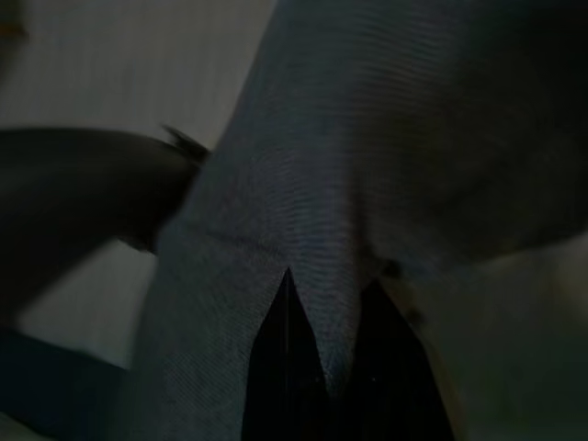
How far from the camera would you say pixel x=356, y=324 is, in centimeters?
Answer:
~6.8cm
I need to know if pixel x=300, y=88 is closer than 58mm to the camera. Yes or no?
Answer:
no
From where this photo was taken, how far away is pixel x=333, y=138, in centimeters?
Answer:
~7.3cm
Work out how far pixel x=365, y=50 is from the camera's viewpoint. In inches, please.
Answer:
~2.9in
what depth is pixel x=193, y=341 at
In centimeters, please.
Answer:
~11.2cm
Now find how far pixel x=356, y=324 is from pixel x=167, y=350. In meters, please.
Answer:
~0.077m
